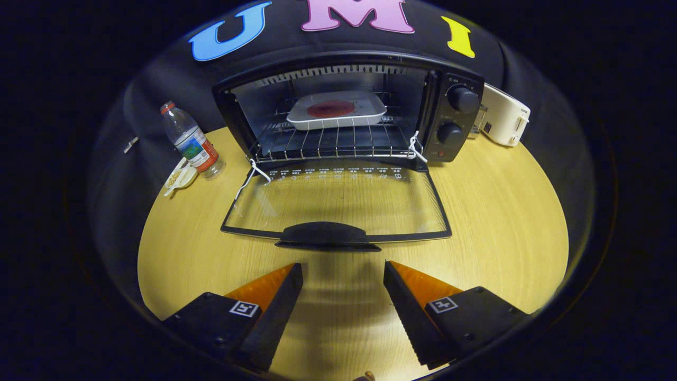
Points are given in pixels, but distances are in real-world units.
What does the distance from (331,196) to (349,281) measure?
0.422ft

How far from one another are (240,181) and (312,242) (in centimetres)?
18.8

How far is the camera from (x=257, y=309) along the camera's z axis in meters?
0.06

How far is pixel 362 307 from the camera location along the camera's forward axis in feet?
0.49

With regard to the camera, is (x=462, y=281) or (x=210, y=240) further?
(x=210, y=240)

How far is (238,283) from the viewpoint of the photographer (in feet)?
0.56

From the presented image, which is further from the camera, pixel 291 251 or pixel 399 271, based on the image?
pixel 291 251

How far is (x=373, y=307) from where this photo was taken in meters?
0.15

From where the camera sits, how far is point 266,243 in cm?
19.9

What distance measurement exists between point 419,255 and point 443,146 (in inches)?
6.70

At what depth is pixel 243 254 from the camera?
7.49 inches

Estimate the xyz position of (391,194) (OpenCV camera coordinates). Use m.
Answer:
(0.066, 0.002, 0.229)

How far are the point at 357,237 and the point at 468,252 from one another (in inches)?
6.28

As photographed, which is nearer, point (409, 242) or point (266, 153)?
point (409, 242)

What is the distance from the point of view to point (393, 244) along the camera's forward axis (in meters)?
0.19

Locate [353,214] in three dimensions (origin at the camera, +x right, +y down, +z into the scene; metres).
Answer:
(0.012, 0.031, 0.217)

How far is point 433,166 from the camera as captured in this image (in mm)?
255

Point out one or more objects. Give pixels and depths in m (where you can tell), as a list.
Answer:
- wire rack (334, 143)
- dark handle (325, 235)
- plastic water bottle (190, 142)
- spoon (180, 177)
- black toaster oven (455, 114): 0.151 m
- white toaster (505, 115)
